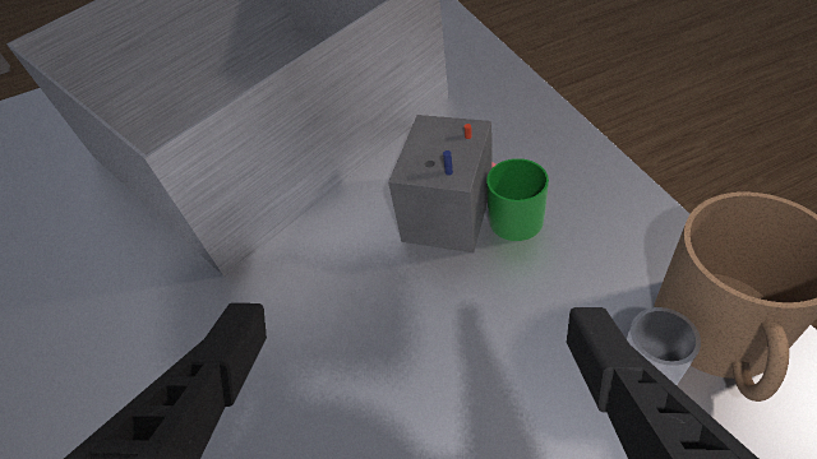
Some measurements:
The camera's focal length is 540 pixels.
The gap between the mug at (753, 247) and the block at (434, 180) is 145 millimetres.
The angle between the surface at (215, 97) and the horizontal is 0 degrees.
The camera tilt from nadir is 41 degrees.
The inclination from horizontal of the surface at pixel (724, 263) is 90 degrees.
